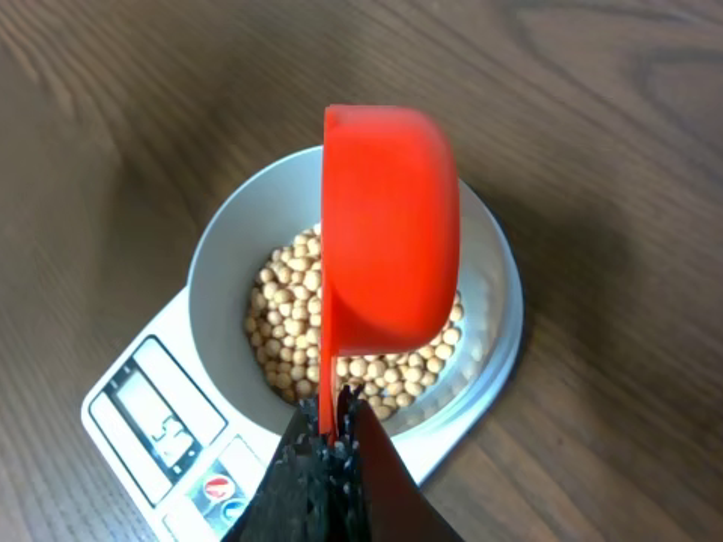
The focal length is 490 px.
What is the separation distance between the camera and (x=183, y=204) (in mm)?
306

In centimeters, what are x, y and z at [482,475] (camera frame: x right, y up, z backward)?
(5.4, -9.2, -22.5)

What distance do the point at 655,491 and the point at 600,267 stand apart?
0.102m

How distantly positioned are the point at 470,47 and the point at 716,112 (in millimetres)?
139

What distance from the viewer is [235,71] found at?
0.343 meters

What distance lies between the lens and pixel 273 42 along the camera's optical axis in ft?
1.140

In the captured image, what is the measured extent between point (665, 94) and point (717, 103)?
0.082 ft

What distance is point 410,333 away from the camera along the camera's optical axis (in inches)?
3.89

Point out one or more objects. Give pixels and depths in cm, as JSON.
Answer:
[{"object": "bowl", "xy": [228, 249], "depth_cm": 20.4}, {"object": "scoop", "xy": [390, 226], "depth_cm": 9.4}, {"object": "beans", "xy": [286, 324], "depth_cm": 20.8}]

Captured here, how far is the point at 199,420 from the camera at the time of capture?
0.231 meters

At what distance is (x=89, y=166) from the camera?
1.086 feet

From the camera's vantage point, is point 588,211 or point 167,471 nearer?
point 167,471

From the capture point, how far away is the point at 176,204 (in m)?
0.307

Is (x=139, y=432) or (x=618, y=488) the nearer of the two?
(x=618, y=488)

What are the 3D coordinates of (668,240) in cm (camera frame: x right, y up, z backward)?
(15.0, 1.5, -25.3)

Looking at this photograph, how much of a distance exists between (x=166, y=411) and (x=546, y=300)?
19.7 cm

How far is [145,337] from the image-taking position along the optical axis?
0.823ft

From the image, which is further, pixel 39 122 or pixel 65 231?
pixel 39 122
